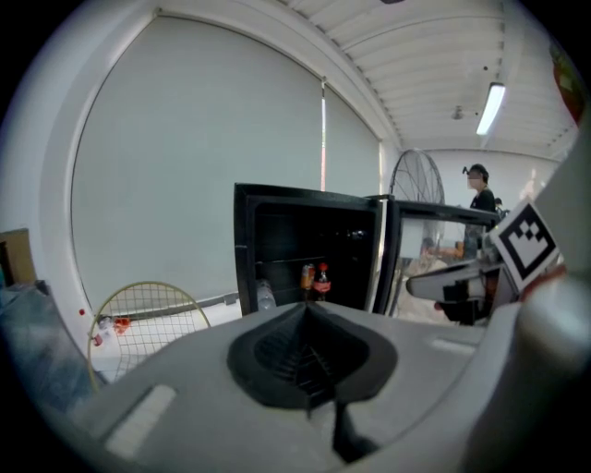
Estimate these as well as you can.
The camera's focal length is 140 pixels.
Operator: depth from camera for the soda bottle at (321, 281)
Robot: 0.479 m.
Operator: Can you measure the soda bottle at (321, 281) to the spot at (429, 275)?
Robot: 0.375 m.
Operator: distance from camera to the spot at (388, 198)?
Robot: 0.319 m.
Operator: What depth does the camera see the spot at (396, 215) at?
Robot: 0.310 m.
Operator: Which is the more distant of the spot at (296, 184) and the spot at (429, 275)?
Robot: The spot at (296, 184).
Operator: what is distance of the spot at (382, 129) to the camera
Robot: 1.997 m.
